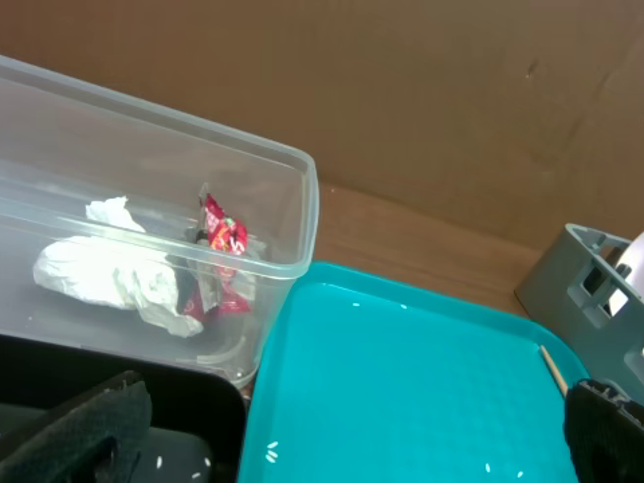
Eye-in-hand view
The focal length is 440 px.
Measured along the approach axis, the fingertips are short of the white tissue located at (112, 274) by 0.169 m.
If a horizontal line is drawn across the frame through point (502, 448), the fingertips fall above it.
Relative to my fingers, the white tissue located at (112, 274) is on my left.
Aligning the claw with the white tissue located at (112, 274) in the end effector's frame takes 0.158 m left and 0.068 m down.
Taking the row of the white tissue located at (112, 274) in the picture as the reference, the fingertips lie below it.
